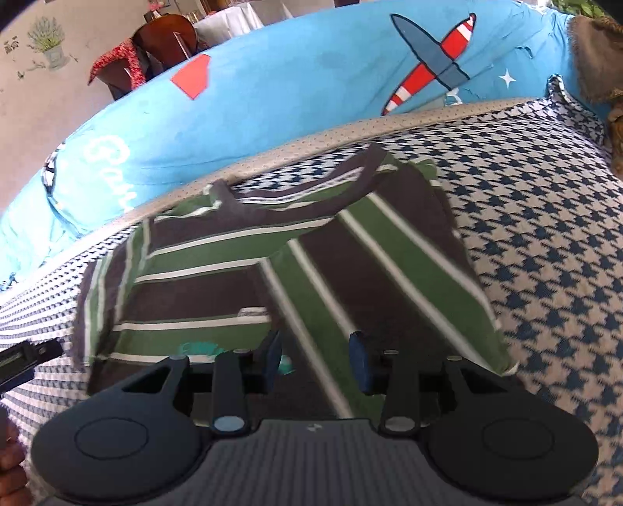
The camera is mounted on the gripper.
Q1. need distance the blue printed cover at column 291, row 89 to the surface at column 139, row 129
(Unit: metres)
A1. 0.218m

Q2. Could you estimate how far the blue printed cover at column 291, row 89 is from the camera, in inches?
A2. 12.0in

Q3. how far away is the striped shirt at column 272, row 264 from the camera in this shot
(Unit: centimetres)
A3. 22.9cm

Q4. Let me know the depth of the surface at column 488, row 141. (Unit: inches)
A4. 10.0in

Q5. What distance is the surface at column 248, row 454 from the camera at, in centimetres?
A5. 4.7cm

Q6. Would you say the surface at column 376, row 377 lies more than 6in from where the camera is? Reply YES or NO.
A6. NO

